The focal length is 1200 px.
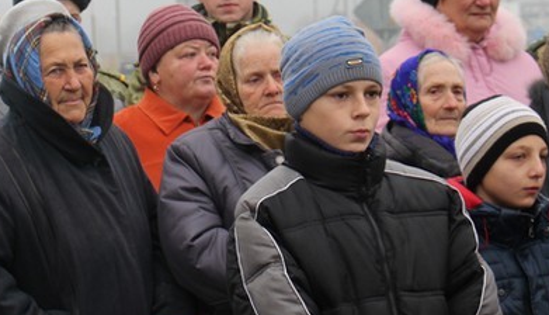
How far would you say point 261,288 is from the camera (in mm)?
2938

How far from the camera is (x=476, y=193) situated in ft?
12.1

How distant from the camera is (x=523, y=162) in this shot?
362cm

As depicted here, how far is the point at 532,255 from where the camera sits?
3.49 meters

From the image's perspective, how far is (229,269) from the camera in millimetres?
3055

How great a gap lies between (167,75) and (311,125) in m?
1.25

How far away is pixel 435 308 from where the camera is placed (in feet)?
10.0

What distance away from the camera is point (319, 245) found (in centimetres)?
299

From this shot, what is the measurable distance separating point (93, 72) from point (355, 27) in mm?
865

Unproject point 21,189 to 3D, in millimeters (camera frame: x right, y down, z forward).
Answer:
(-719, 90, 3379)

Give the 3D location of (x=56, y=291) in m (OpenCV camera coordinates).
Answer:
(-0.62, 0.38, 3.41)

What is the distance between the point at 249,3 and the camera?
518cm

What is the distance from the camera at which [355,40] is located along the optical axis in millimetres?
3209

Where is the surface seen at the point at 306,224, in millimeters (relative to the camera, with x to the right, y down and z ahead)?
(81, 167, 3009)

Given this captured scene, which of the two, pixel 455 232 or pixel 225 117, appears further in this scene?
pixel 225 117

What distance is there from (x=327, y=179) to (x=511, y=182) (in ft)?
2.51

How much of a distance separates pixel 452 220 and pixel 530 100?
5.65 ft

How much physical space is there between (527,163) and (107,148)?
1281mm

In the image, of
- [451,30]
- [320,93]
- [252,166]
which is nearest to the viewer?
[320,93]

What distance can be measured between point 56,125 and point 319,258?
970 millimetres

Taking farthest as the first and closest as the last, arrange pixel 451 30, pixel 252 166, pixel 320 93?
1. pixel 451 30
2. pixel 252 166
3. pixel 320 93
